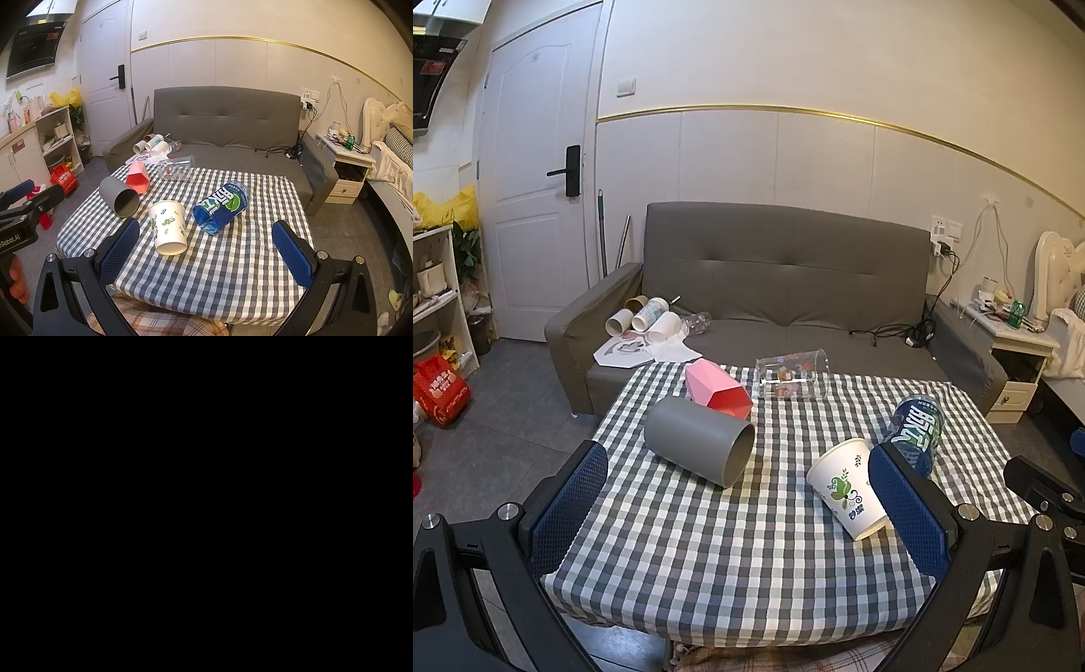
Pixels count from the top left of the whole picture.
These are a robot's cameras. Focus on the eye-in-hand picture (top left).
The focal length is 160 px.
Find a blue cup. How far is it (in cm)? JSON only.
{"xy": [222, 207], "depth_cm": 27.3}
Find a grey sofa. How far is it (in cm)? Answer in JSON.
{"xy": [227, 122], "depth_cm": 110.9}
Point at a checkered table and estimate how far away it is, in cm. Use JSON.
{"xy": [232, 279], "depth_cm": 21.1}
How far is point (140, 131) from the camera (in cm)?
114.4
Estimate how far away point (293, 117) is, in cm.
98.2
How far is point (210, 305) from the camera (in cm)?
17.3
